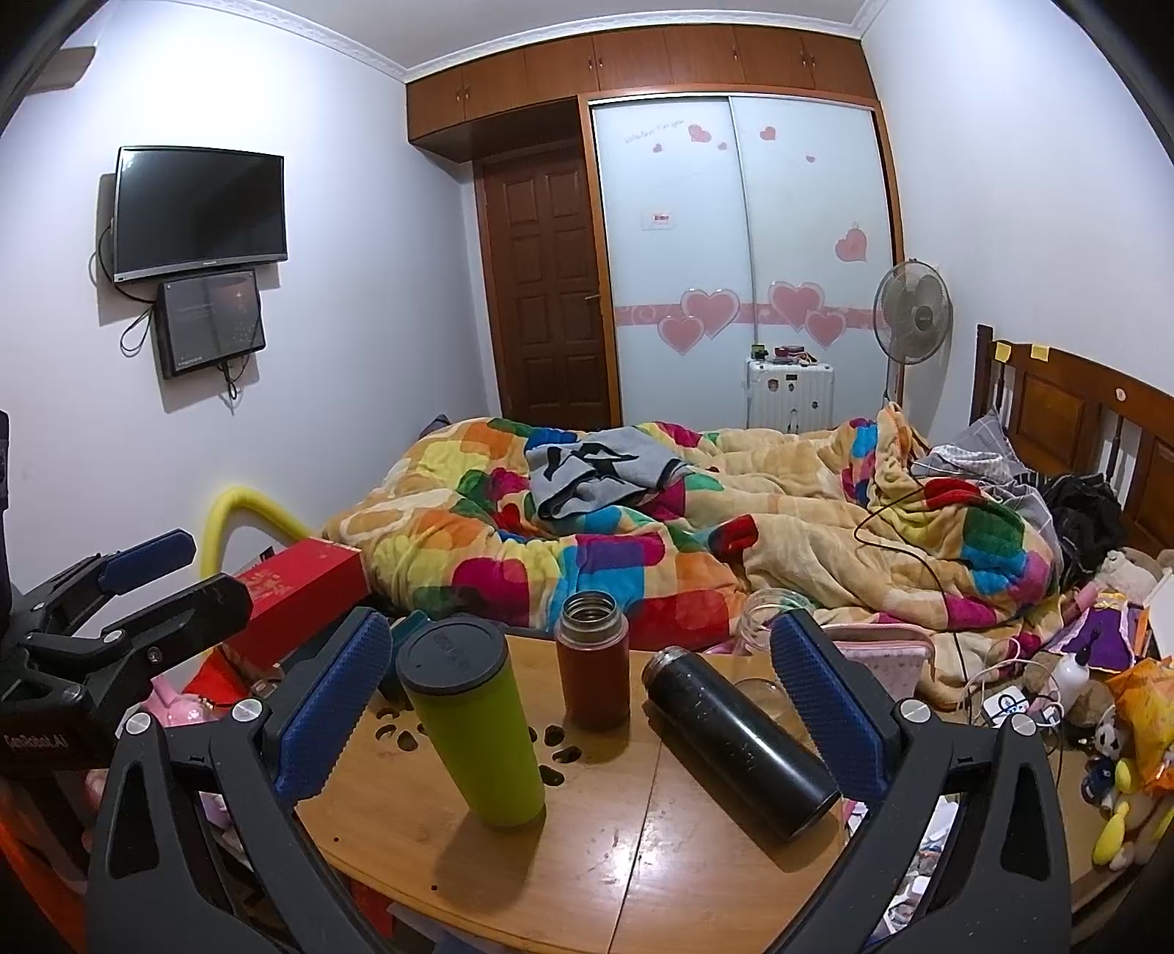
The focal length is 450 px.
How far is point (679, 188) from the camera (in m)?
1.840
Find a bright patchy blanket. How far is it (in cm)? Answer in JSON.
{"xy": [687, 538], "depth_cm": 73.8}
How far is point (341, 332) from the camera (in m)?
1.707
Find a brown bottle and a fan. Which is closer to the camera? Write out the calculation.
Brown bottle: pixel (593, 627), depth ≈ 33.8 cm
Fan: pixel (910, 310), depth ≈ 131.2 cm
Depths: 33.8 < 131.2
Closer to the camera: brown bottle
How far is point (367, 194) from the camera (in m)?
1.699
